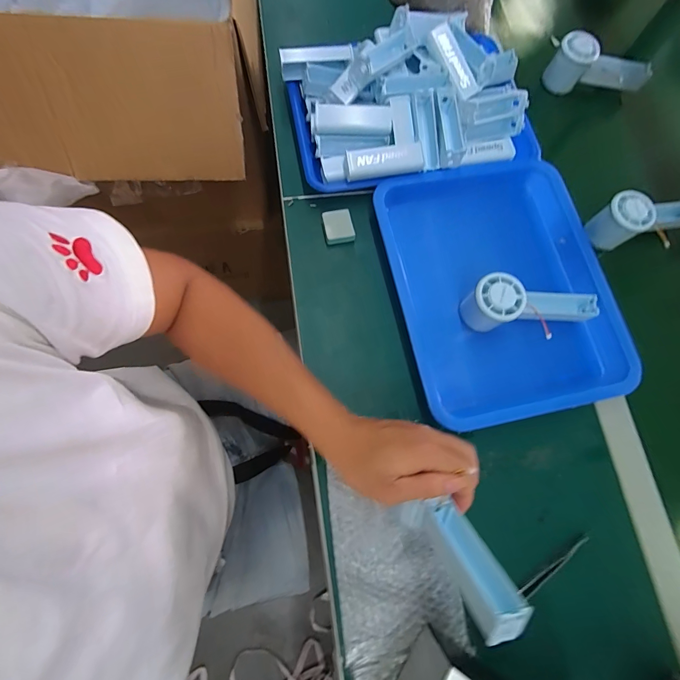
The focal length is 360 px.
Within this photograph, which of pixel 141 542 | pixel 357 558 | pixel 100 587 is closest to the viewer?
pixel 100 587

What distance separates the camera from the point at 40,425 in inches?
7.80

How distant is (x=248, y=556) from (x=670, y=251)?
4.770ft

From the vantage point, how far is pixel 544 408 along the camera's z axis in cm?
40.9

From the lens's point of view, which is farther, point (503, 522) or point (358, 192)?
point (358, 192)

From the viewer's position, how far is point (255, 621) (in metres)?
1.04

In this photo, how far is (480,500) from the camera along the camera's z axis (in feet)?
1.33

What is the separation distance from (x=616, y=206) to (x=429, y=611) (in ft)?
1.78

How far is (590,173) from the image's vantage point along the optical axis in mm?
1575

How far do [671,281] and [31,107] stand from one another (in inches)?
65.09

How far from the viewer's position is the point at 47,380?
0.21 metres

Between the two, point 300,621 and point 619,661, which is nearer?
point 619,661

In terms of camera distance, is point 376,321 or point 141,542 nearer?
point 141,542

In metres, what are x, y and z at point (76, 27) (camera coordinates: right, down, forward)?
(-0.314, -0.373, 0.429)

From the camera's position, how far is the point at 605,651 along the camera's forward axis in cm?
41.6

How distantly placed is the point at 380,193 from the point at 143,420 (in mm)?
389

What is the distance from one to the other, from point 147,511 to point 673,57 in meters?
1.91

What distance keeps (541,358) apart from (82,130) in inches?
28.03

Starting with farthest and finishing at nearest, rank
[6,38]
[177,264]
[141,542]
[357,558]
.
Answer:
[6,38]
[357,558]
[177,264]
[141,542]

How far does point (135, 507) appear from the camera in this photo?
0.28 metres

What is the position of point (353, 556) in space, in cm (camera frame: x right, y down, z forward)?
(1.4, 22.7, 37.7)

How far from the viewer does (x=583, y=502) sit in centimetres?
41.9

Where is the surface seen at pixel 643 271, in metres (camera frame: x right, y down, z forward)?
(1.024, -0.230, 1.212)
